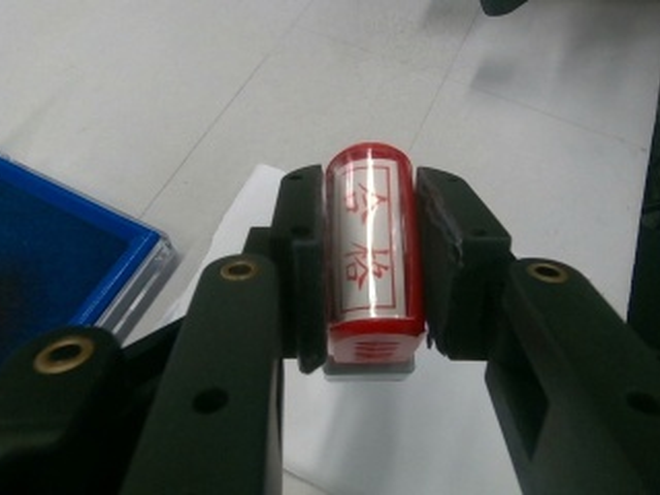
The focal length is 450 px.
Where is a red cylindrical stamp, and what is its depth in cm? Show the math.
Location: (372, 256)
Opposite edges: (371, 143), (377, 363)
Apparent span = sqrt((377 - 371)**2 + (363 - 143)**2) = 220 px
Physical span ~ 5.4 cm
Depth = focal length * physical span / apparent span = 450 * 5.4 / 220 = 11.0 cm
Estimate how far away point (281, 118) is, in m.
0.222
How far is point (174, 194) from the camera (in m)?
0.198
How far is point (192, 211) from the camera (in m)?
0.195
